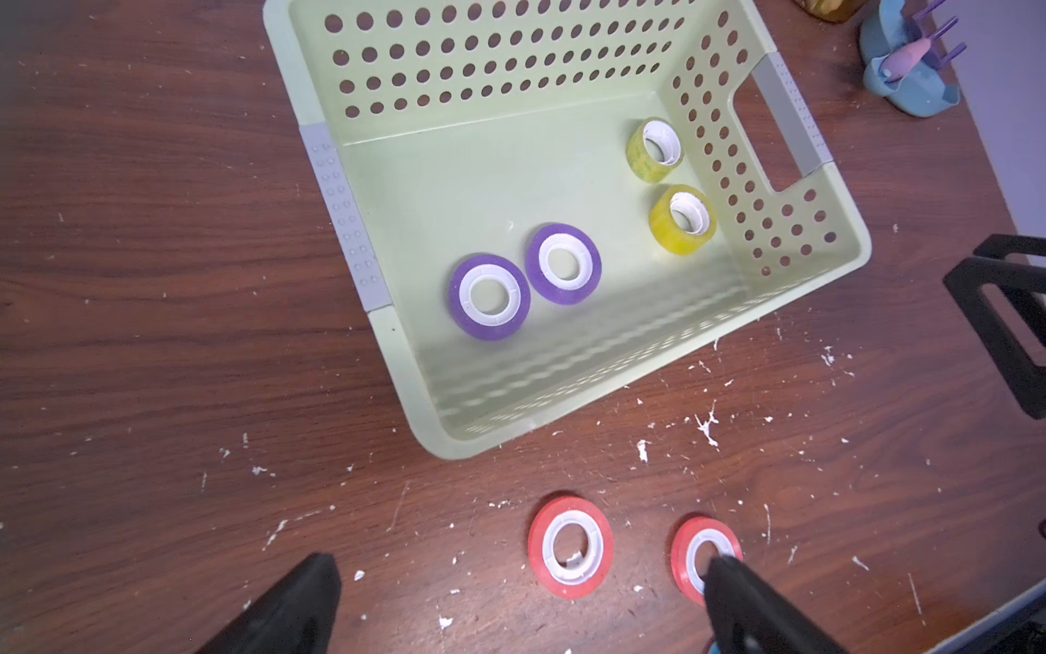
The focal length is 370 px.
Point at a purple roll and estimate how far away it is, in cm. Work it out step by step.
Position in the image: (488, 266)
Edge pixels: (470, 335), (507, 260)
Size in pixels = √((507 - 470)² + (335 - 260)²) = 84 px
Real size ≈ 5.5 cm
Distance from the camera = focal length × real size / size in pixels = 370 × 5.5 / 84 = 24.2 cm
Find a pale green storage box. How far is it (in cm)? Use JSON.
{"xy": [474, 112], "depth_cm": 27.0}
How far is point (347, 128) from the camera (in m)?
0.234
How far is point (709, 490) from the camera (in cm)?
26.9
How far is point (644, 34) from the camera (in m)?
0.285
